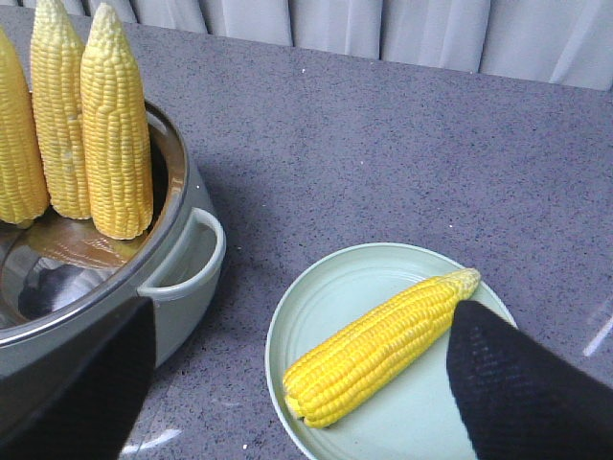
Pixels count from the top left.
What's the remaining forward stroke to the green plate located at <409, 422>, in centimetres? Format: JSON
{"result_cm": 17.2}
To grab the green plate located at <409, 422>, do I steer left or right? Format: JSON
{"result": "right"}
